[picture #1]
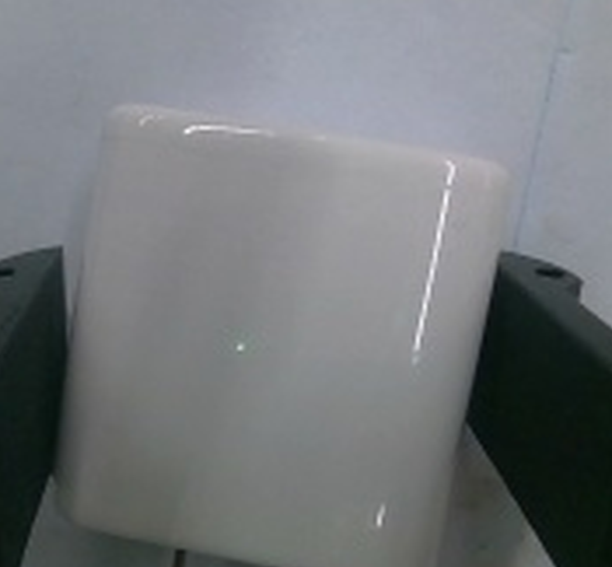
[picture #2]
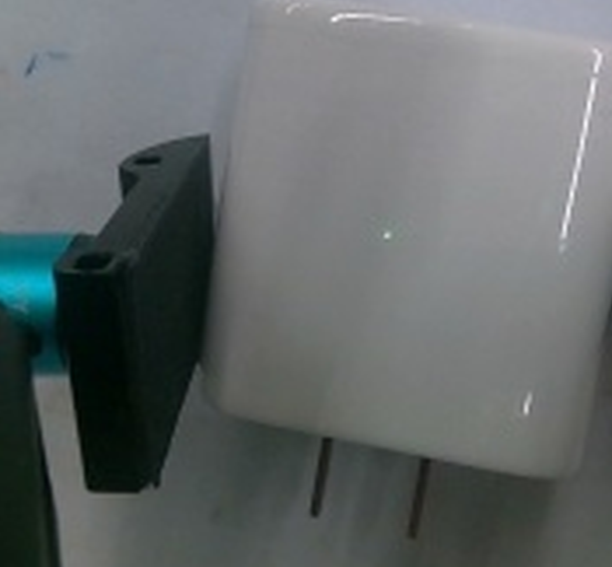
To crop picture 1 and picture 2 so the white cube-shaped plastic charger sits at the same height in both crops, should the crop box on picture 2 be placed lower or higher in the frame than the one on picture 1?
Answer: Higher.
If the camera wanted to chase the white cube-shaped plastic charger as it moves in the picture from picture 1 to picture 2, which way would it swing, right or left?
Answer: Right.
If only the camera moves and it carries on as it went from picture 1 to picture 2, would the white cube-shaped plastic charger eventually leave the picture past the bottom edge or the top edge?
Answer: The top edge.
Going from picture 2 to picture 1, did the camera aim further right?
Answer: Yes.
